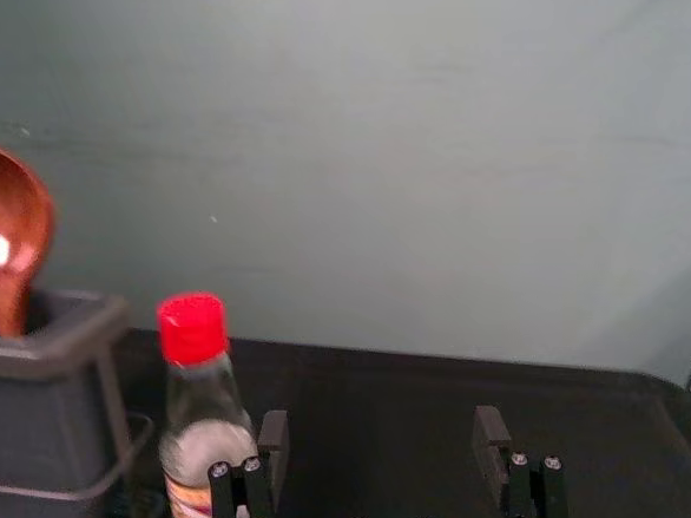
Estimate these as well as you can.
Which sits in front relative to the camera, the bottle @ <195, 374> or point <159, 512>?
the bottle @ <195, 374>
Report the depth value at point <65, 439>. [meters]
approx. 0.225 m
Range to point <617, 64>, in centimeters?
approx. 61.4 cm
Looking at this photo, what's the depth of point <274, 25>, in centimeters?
approx. 66.1 cm
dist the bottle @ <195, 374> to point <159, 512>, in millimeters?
approx. 146 mm
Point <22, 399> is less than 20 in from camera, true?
yes
